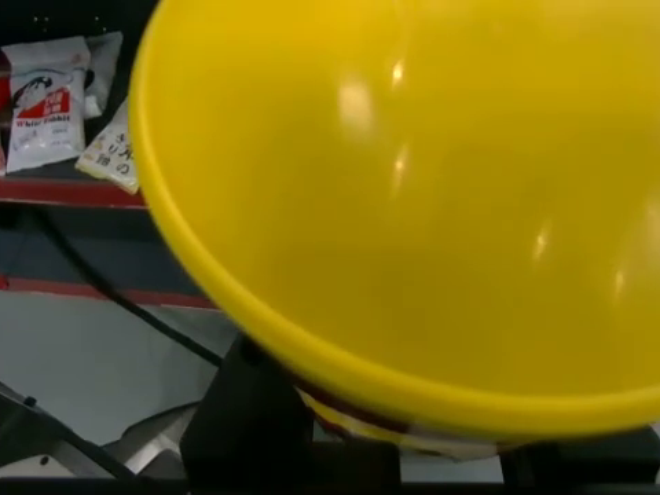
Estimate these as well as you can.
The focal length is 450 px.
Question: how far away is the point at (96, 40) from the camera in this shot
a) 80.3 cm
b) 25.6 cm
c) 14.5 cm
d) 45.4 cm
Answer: a

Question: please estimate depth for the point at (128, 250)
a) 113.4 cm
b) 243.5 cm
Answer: a

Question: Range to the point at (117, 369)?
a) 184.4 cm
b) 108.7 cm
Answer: b

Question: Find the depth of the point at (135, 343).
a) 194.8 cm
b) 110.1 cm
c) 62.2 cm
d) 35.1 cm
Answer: b

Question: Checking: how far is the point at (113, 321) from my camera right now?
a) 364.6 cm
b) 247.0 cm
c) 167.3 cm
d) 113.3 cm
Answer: d

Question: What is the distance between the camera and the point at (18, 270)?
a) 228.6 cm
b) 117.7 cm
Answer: b

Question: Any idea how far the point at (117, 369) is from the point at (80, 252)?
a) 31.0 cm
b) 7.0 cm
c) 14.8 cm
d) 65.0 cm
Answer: a

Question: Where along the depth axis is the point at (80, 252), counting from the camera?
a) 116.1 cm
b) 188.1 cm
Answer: a

